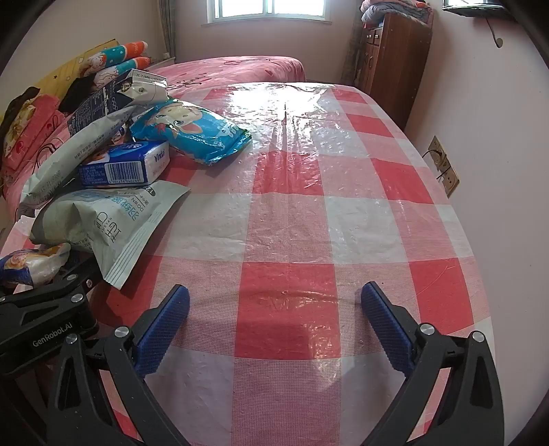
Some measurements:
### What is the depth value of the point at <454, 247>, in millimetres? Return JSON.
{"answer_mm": 130}

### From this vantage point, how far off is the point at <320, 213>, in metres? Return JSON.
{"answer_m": 0.150}

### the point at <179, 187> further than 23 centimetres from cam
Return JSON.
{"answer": false}

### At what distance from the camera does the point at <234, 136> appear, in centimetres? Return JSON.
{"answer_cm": 18.2}

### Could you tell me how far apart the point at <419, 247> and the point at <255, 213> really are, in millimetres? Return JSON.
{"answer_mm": 125}

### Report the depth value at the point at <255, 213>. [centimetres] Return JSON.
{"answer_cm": 15.0}

